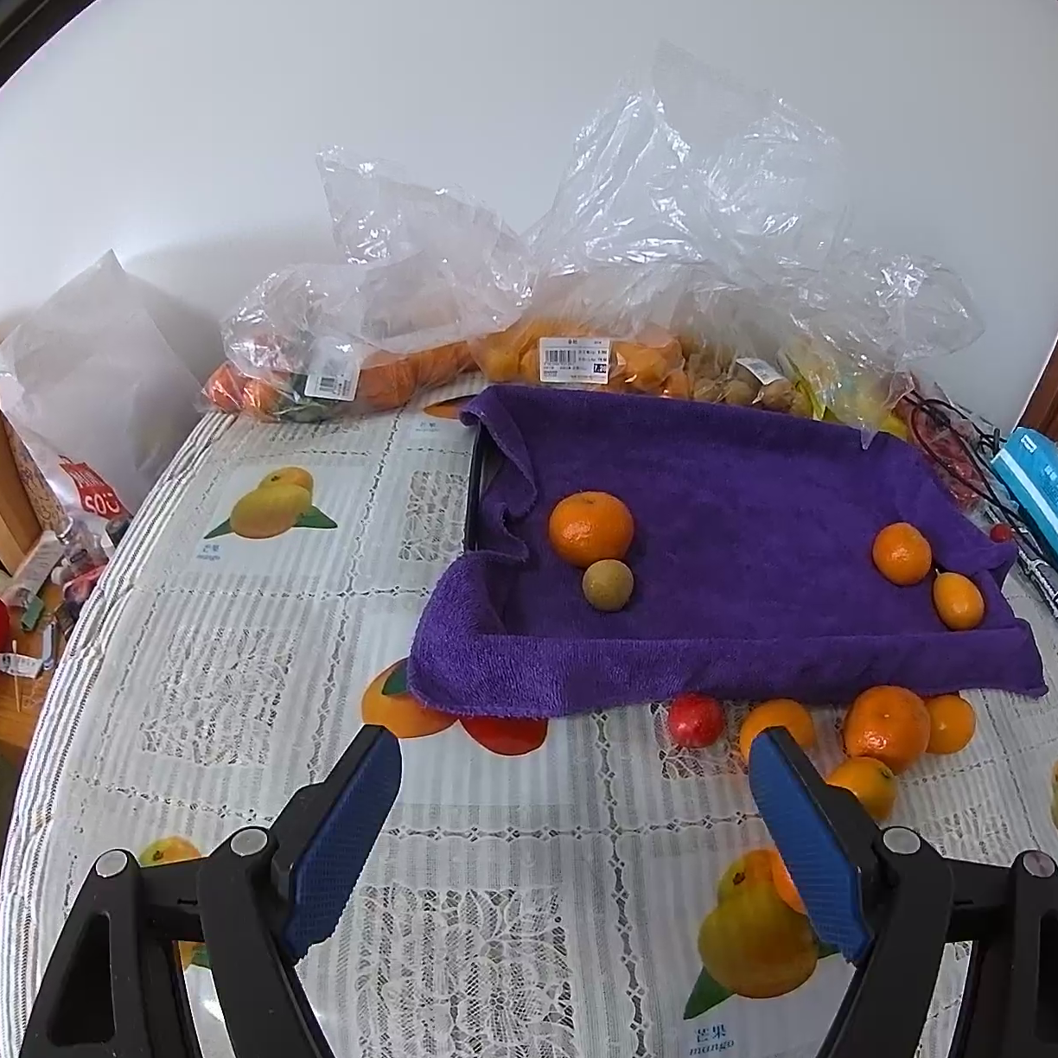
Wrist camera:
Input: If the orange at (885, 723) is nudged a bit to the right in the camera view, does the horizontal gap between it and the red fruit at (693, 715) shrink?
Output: no
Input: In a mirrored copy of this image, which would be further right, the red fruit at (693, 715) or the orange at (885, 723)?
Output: the red fruit
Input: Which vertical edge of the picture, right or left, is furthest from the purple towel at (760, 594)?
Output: left
